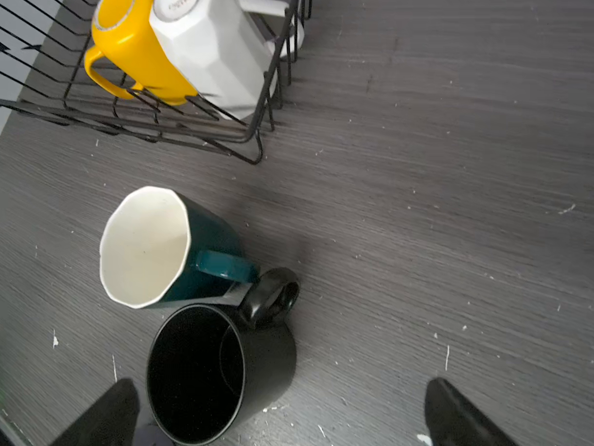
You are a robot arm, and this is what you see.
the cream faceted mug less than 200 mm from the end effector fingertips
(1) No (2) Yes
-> (1)
